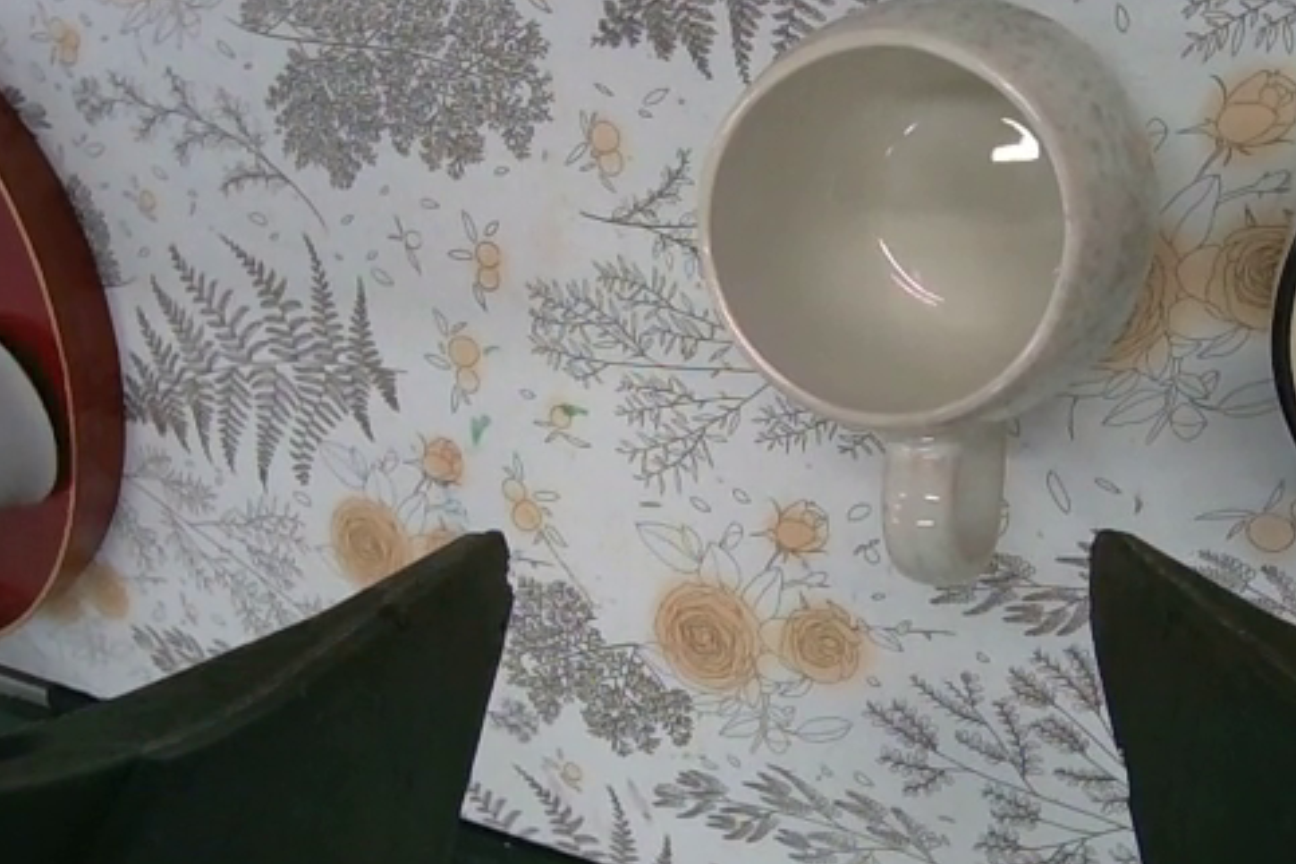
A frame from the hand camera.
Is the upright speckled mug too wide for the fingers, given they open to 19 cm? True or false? False
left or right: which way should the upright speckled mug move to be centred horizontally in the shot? Left
